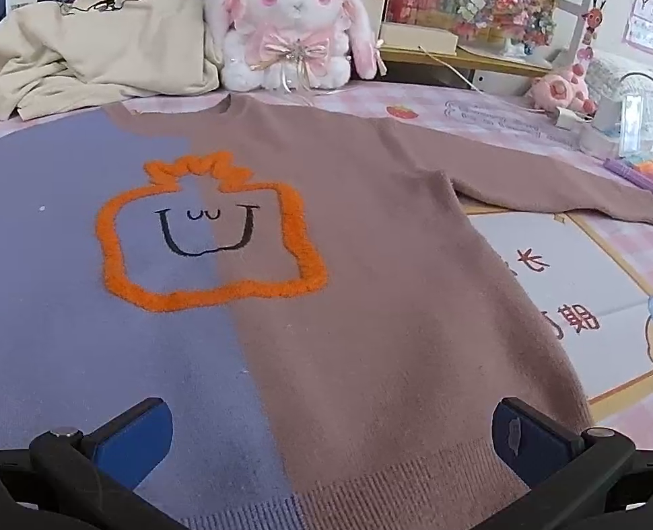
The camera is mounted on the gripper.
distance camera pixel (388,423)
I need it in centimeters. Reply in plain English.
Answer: Approximately 22.5 cm.
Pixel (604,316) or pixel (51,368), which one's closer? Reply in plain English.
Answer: Pixel (51,368), by the look of it.
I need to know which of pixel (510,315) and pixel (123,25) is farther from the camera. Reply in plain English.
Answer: Pixel (123,25) is further.
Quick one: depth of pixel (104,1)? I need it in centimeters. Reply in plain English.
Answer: Depth: 51.5 cm.
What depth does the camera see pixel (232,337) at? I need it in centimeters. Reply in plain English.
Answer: Roughly 25.2 cm.
